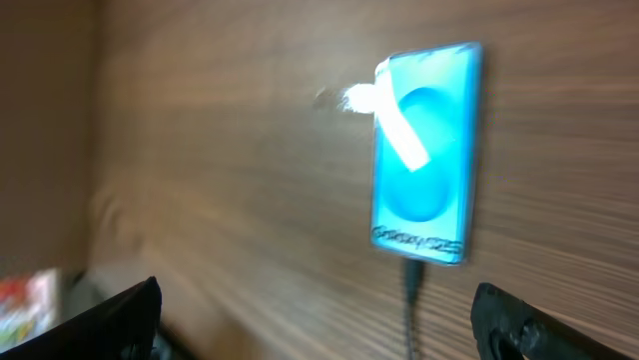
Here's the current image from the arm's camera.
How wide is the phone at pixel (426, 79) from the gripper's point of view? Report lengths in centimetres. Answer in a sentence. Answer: Edge to edge, the phone at pixel (426, 79) spans 7.2 centimetres.
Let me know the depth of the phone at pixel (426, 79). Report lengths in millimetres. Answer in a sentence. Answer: The phone at pixel (426, 79) lies at roughly 223 millimetres from the camera.
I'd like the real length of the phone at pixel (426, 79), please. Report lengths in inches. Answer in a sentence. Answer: In real life, the phone at pixel (426, 79) is about 5.7 inches long.
